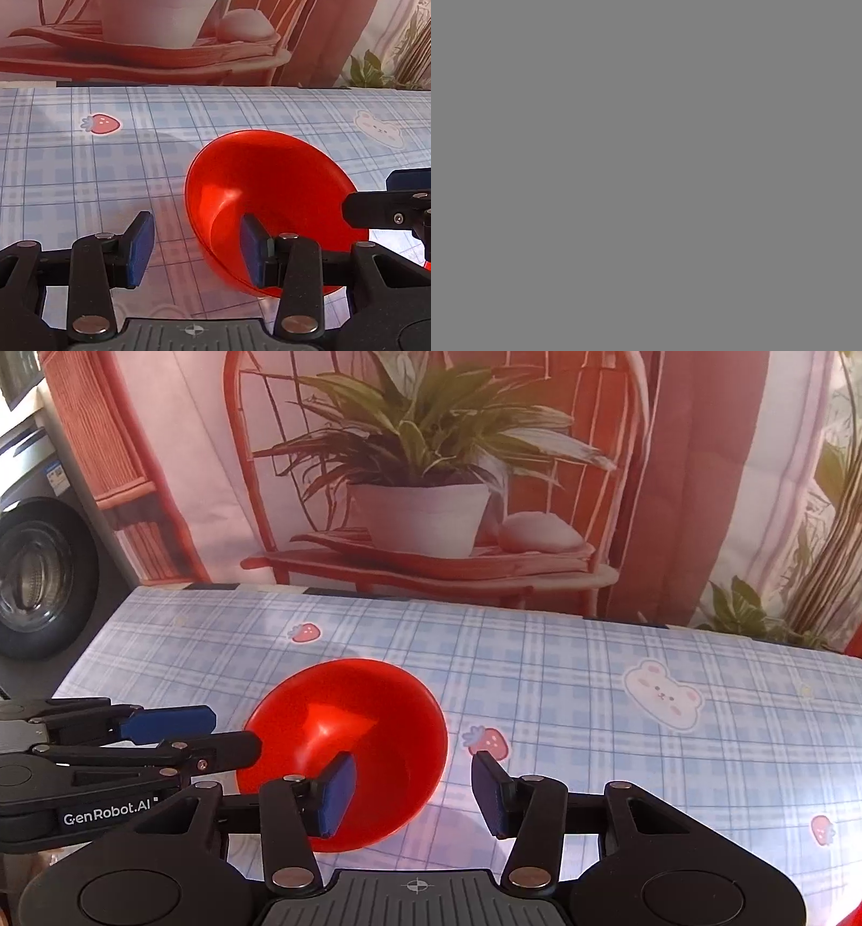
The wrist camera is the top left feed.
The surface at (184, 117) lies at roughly 30.9 centimeters from the camera.
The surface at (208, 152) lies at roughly 21.2 centimeters from the camera.
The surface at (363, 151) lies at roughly 34.3 centimeters from the camera.
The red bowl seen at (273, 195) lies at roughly 24.2 centimeters from the camera.
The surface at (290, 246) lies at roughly 10.1 centimeters from the camera.
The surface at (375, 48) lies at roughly 54.7 centimeters from the camera.
